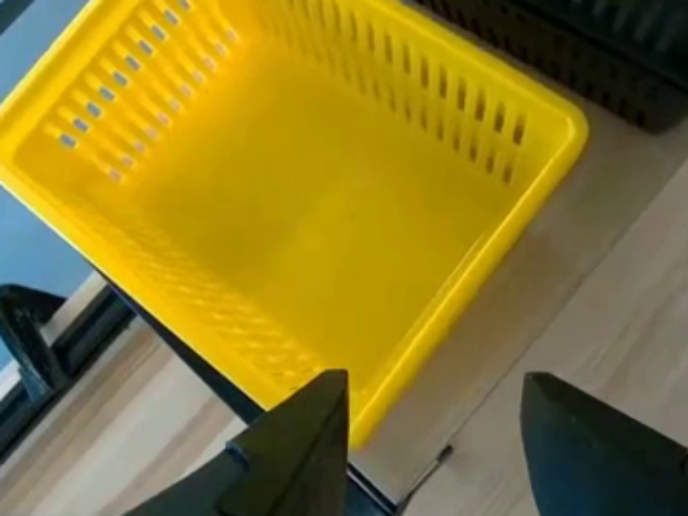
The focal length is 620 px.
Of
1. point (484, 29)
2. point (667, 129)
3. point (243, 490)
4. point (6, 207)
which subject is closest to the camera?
point (243, 490)

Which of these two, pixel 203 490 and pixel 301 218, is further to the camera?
pixel 301 218

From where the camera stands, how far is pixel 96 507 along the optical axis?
38.3cm

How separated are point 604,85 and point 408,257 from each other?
90 mm

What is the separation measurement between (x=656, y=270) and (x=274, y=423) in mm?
332

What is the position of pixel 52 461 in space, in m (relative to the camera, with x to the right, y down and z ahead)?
(-0.184, 0.130, 0.398)

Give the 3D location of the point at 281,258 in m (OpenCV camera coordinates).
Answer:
(-0.023, 0.001, 0.238)

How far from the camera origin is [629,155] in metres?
0.22

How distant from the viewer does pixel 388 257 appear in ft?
0.75

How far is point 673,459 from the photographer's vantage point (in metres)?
0.07

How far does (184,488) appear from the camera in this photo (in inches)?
2.56

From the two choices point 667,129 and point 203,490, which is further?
point 667,129

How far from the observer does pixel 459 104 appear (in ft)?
0.66

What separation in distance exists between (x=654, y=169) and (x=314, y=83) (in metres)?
0.13

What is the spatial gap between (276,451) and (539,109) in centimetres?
13.4

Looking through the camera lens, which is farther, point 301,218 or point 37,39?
point 37,39

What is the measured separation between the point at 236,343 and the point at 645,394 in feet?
0.84

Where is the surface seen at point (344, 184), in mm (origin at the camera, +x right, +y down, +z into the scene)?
(1, -28, 242)

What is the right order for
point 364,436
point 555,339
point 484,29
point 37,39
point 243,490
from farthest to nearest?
point 37,39
point 555,339
point 484,29
point 364,436
point 243,490

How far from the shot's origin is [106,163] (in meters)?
0.24

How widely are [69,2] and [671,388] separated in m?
1.77

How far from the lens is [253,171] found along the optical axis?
251mm

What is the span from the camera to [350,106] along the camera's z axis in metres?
0.25
